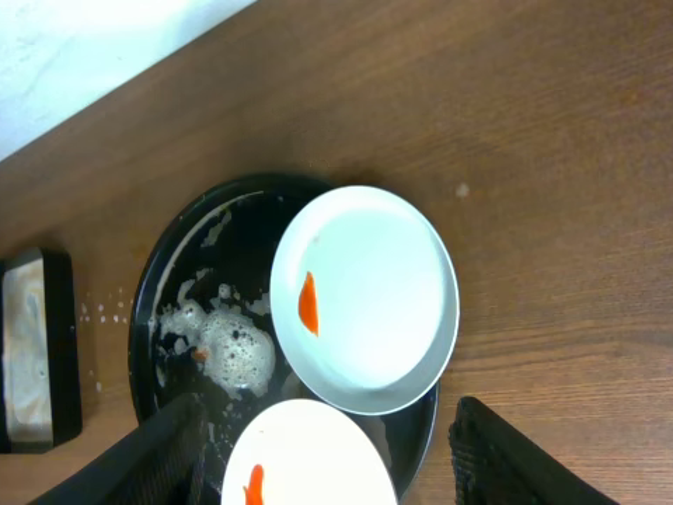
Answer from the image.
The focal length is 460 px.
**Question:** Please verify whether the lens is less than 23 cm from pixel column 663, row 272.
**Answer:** nope

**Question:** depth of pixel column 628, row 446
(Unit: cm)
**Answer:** About 30.9 cm.

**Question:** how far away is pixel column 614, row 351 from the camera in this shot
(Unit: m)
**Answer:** Somewhere near 0.317 m.

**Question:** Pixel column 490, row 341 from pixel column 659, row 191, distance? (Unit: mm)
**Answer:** It comes to 156 mm.

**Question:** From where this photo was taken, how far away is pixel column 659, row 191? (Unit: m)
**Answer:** Approximately 0.312 m.

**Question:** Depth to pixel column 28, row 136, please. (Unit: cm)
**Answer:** 68.7 cm or so.

